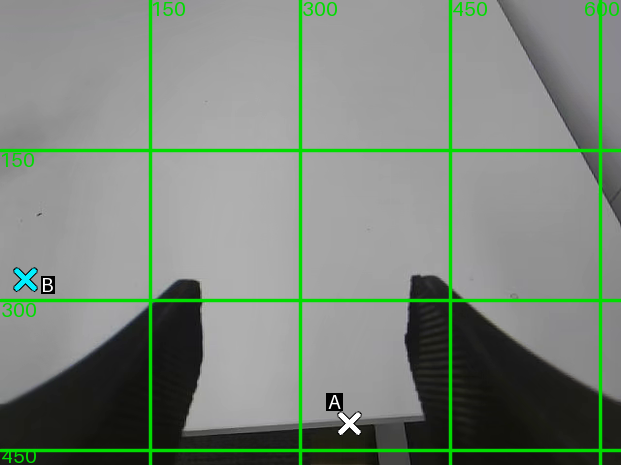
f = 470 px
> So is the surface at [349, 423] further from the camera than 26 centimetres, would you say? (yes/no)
yes
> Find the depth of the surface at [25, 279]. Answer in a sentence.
In this image, the depth of the surface at [25, 279] is roughly 37.8 centimetres.
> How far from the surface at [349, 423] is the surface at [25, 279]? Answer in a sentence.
As the crow flies, the surface at [25, 279] to the surface at [349, 423] is 27.2 centimetres.
